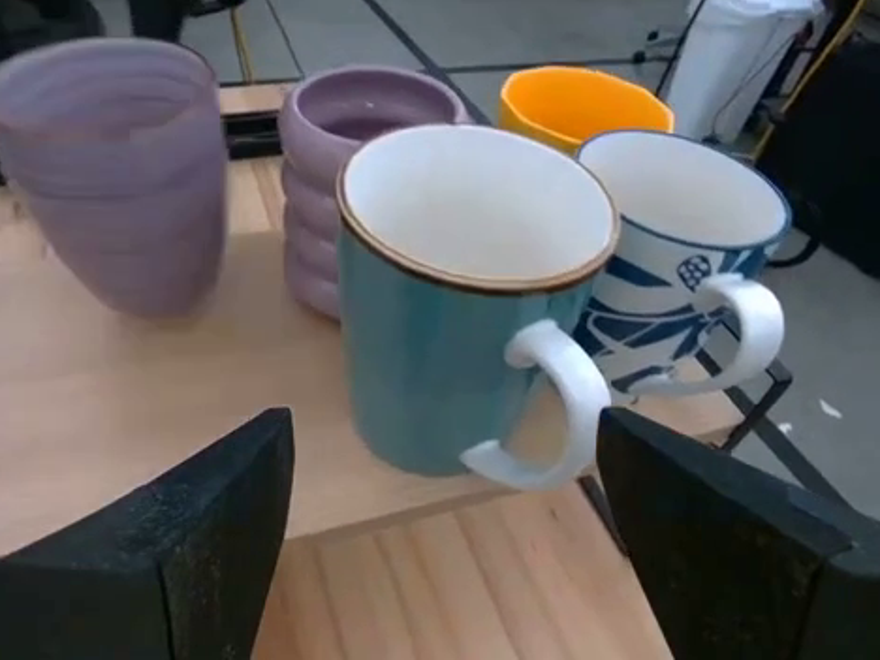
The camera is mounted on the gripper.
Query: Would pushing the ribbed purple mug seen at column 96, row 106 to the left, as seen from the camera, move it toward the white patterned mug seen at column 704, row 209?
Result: no
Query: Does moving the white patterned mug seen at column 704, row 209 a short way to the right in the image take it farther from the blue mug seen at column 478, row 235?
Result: yes
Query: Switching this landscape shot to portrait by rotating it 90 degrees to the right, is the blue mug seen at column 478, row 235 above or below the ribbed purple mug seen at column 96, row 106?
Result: below
